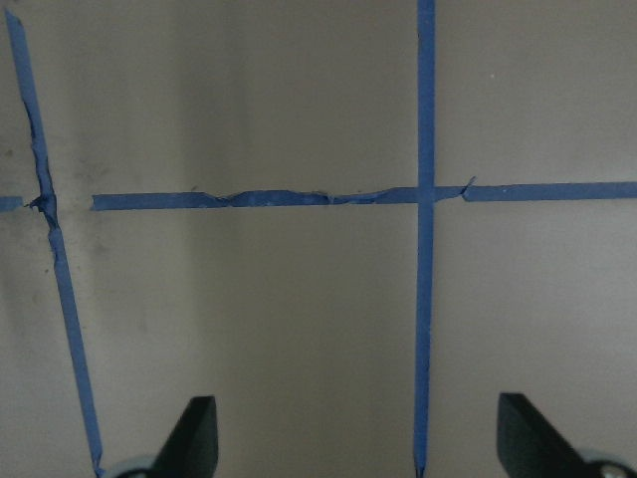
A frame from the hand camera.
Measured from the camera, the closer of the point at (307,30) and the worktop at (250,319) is the point at (307,30).
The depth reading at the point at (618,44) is 259 millimeters.
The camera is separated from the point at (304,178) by 284 millimeters.
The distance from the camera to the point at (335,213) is 289 millimeters.
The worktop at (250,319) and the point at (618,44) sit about 277 millimeters from each other.
